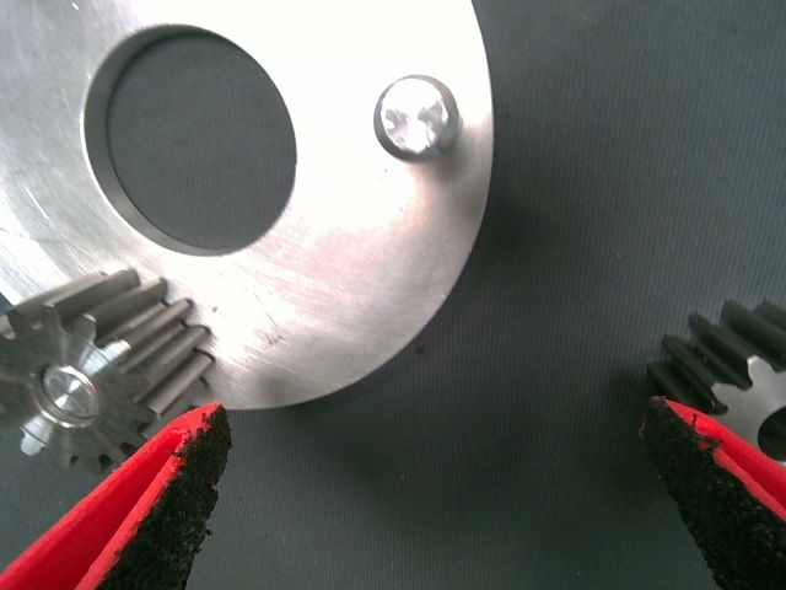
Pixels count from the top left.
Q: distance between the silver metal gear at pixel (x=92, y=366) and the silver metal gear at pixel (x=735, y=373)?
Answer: Looks like 13.3 cm.
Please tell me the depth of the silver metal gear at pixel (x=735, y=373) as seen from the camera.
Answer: It's about 9.7 cm away.
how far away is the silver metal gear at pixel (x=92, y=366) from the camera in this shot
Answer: Close to 9.6 cm.
